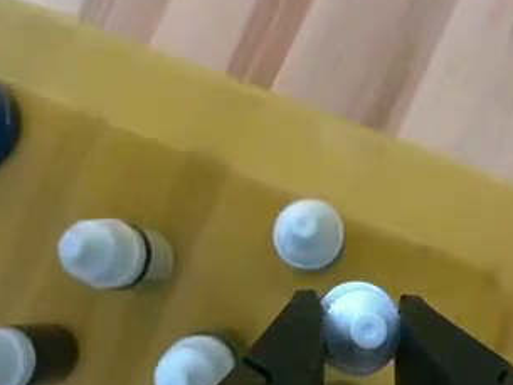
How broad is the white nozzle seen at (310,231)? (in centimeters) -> Around 1.7 centimeters across.
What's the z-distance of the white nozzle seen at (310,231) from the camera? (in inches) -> It's 4.9 inches away.
